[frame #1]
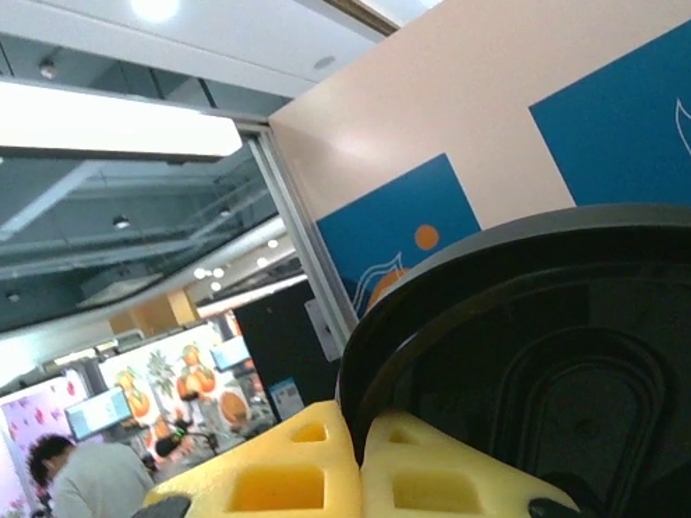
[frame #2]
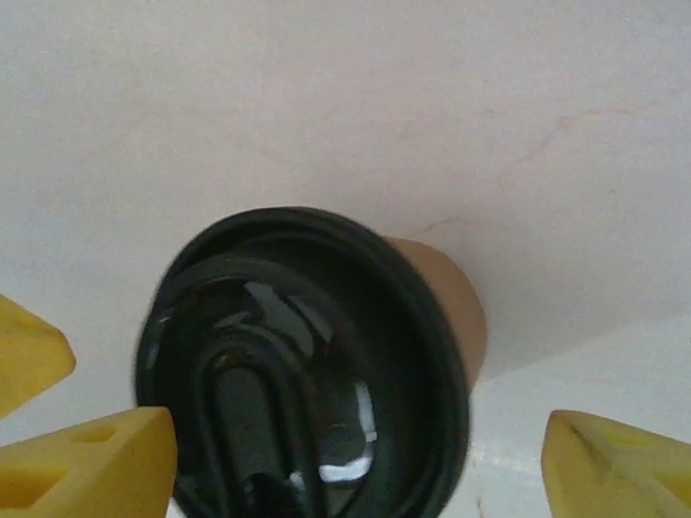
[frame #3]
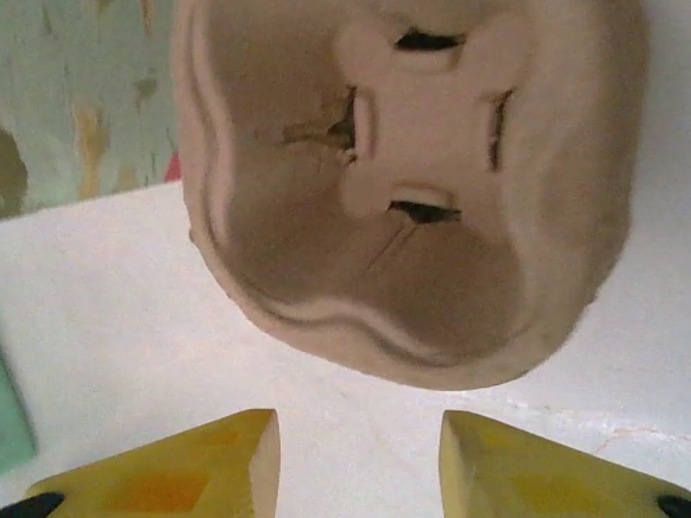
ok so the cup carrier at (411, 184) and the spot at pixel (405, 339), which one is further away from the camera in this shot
the cup carrier at (411, 184)
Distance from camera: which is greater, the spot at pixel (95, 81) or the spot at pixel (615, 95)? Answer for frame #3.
the spot at pixel (95, 81)
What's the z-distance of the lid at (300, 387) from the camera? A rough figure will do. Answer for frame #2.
around 0.1 meters
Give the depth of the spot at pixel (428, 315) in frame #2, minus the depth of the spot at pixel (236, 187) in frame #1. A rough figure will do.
-5.3 meters
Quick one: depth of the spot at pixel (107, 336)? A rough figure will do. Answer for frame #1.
around 5.0 meters
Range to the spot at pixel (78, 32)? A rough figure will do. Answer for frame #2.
around 0.3 meters
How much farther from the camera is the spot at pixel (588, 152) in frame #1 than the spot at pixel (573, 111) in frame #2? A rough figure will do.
0.5 meters
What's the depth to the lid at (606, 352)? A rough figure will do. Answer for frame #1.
around 0.1 meters
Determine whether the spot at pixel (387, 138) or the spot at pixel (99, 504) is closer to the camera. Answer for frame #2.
the spot at pixel (99, 504)
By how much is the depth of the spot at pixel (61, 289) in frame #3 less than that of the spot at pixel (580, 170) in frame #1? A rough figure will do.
0.3 meters
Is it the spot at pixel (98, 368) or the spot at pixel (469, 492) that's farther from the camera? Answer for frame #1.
the spot at pixel (98, 368)
